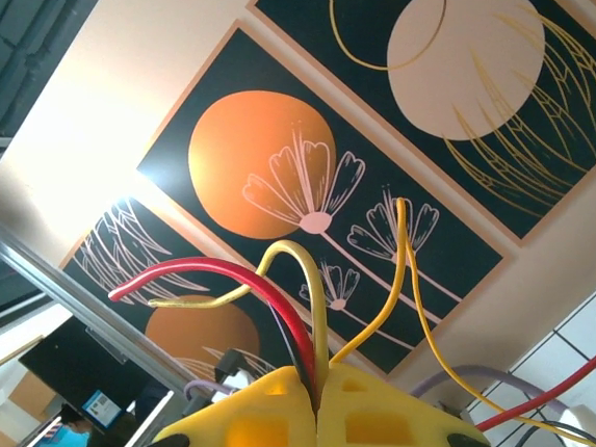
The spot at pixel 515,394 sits 62.2 centimeters from the camera.
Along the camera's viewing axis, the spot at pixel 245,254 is 75.9 centimeters out.
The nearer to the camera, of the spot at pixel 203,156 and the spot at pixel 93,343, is the spot at pixel 203,156.
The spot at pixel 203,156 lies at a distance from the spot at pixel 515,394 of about 64.7 centimeters.
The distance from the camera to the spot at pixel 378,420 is 7.0 centimeters.
